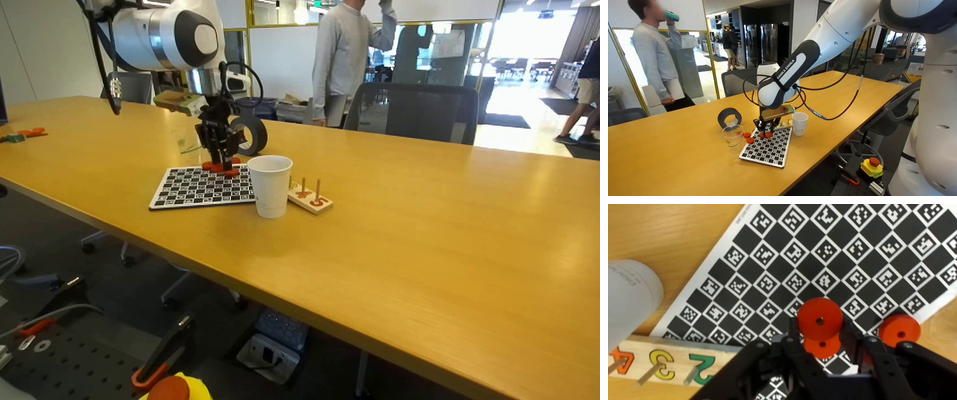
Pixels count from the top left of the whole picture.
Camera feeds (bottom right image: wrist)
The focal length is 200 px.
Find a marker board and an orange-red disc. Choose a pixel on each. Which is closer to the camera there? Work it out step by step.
Marker board: at (810, 267), depth ~ 18.7 cm
Orange-red disc: at (818, 311), depth ~ 16.2 cm
Depths: 16.2 < 18.7
Answer: orange-red disc
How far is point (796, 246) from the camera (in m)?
0.181
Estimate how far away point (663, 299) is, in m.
0.212
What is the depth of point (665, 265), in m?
0.198
